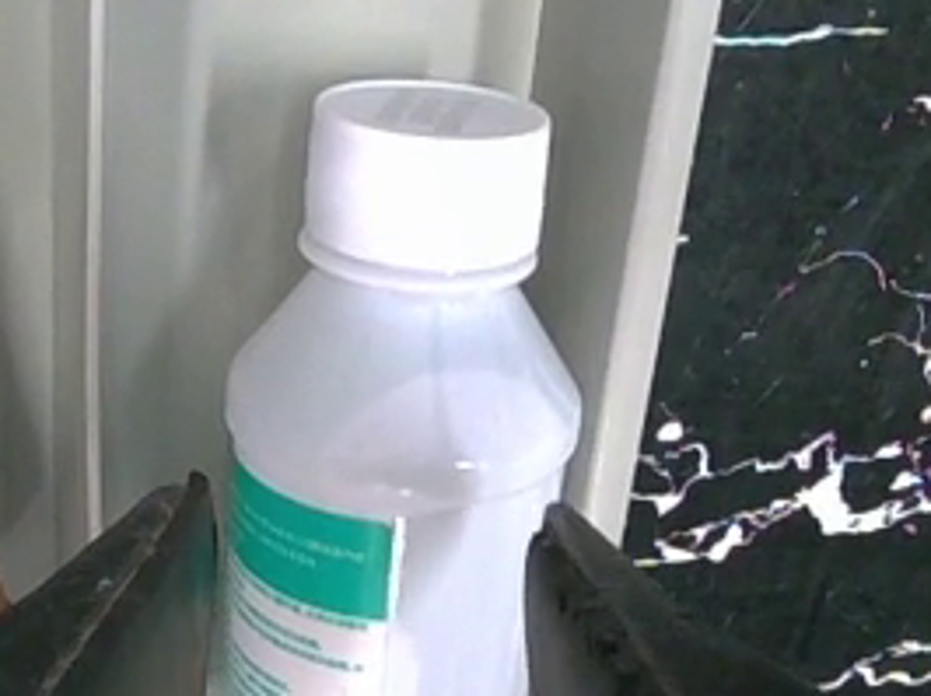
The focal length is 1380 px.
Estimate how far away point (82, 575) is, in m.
0.119
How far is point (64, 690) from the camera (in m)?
0.091
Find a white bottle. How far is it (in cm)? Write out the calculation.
Position in the image: (400, 407)
Edge pixels: (236, 466), (561, 478)
Apparent size = √((561 - 236)² + (478 - 466)²) = 325 px
Real size ≈ 4.0 cm
Distance = focal length × real size / apparent size = 1380 × 4.0 / 325 = 17.0 cm
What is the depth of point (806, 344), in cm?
23.1
